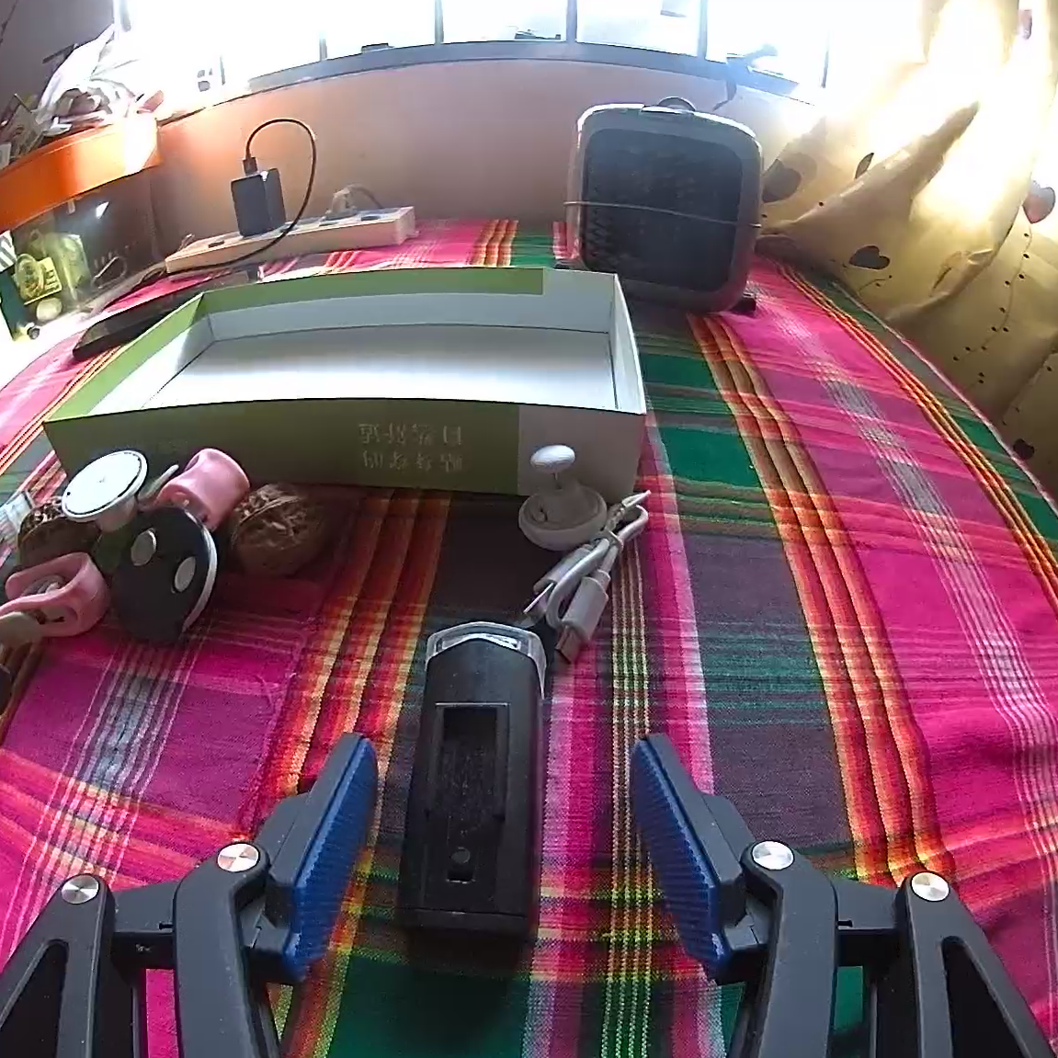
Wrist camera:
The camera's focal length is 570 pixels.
Q: Which side of centre, right or left, is the only one the power strip is present in?
A: right
B: left
A: B: left
Q: In the camera image, the power strip is present on which side of the white knob: left or right?
A: left
B: right
A: A: left
Q: If the power strip and the white knob were slid sideways until both sat on one line of sight from the camera, which would be hidden behind the other, the white knob or the power strip?
A: the power strip
B: the white knob
A: A: the power strip
Q: If the camera's view of one object were obstructed by the other after lining them up, which would be doing the obstructing, the power strip or the white knob?
A: the power strip
B: the white knob
A: B: the white knob
